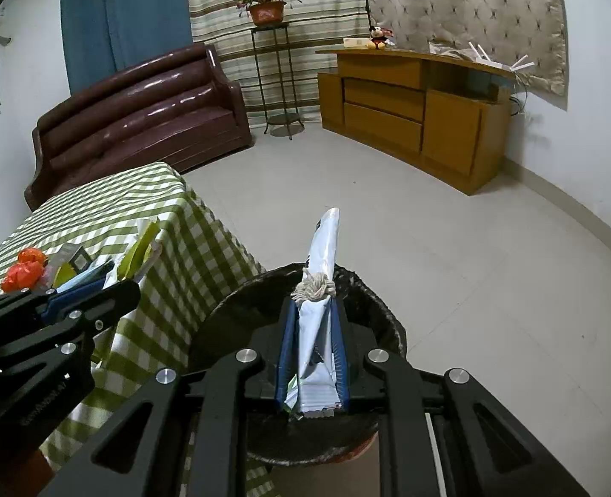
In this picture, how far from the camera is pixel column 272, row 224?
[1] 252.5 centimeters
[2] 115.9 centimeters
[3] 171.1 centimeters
2

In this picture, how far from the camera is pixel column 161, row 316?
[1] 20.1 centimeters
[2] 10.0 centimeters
1

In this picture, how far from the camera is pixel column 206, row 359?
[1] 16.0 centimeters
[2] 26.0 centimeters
2

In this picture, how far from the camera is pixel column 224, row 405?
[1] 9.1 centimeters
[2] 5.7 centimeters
2

